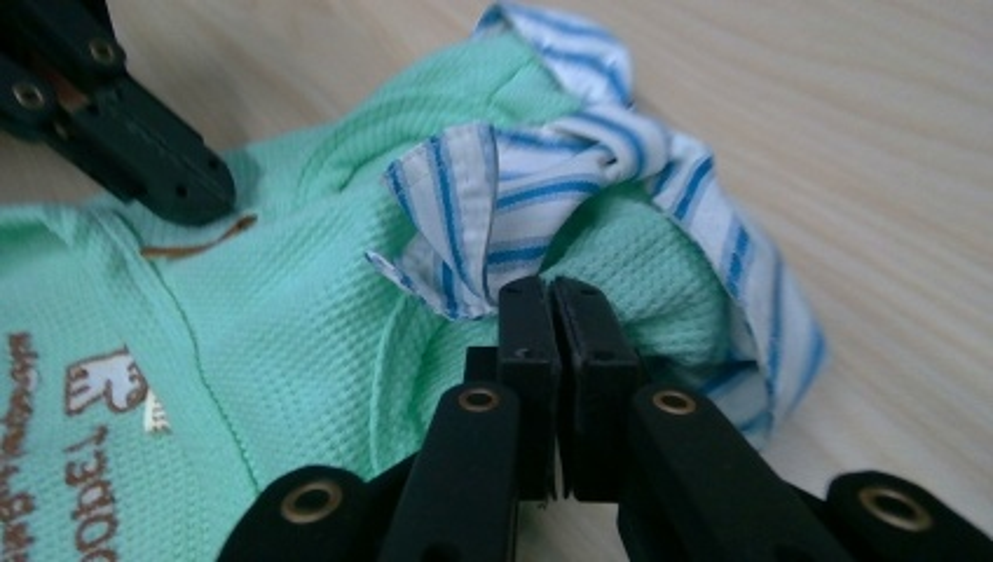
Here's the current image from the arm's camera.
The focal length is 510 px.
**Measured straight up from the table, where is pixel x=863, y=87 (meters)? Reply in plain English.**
It's 0.000 meters up.

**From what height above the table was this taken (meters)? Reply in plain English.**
It's 0.127 meters up.

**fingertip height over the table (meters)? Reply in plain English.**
I'd estimate 0.024 meters.

